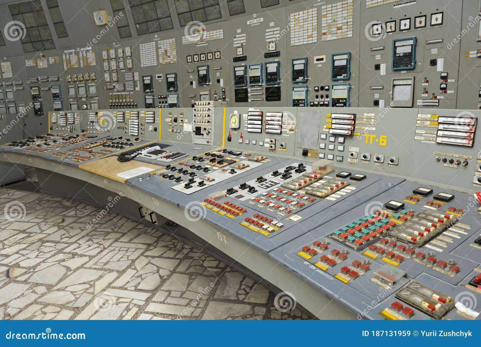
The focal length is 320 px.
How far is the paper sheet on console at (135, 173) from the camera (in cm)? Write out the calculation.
Edges: (119, 177), (150, 168)
Physical size ≈ 30.8 cm
Apparent size = sqrt((150 - 119)^2 + (177 - 168)^2) = 32 px
Depth = focal length * physical size / apparent size = 320 * 30.8 / 32 = 308.0 cm
